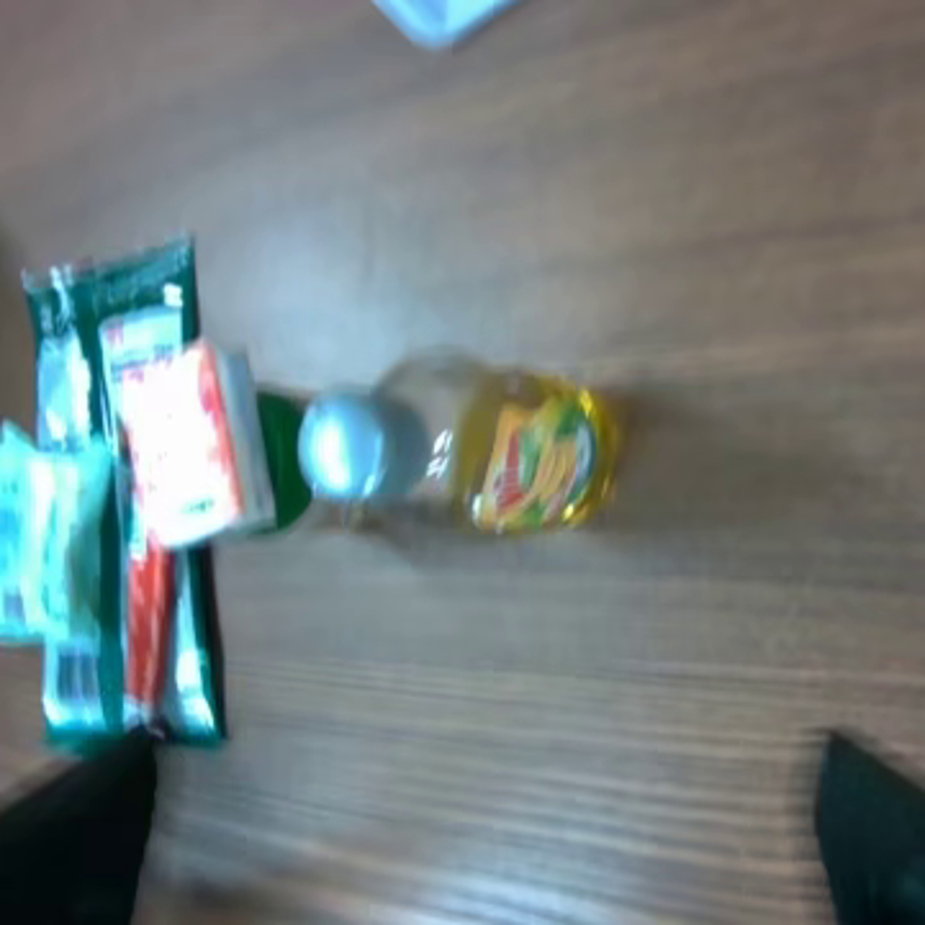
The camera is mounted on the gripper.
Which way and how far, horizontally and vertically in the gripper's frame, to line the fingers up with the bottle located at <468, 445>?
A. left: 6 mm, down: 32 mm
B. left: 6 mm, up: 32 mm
A. left: 6 mm, down: 32 mm
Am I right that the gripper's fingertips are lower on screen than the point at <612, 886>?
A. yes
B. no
B. no
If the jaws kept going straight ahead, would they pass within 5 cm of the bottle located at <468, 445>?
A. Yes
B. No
A. Yes
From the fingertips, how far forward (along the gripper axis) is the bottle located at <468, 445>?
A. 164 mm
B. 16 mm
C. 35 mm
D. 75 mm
A. 164 mm
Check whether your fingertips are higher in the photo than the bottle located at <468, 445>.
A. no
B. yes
A. no
